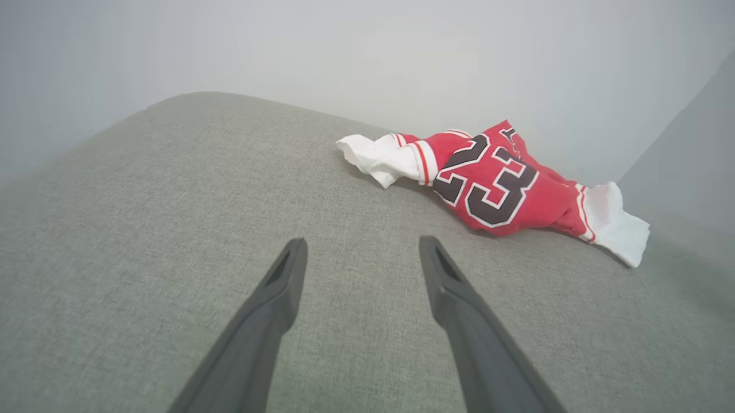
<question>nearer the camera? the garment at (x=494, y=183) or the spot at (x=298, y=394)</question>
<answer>the spot at (x=298, y=394)</answer>
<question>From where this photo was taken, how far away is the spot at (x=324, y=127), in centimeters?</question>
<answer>approx. 40 cm</answer>
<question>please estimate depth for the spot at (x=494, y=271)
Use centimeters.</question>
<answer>approx. 24 cm</answer>
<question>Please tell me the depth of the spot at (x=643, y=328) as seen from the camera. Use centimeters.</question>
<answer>approx. 23 cm</answer>
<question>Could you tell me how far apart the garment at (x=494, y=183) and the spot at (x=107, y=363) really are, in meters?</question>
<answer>approx. 0.30 m</answer>
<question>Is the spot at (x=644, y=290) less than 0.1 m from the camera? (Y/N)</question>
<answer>N</answer>
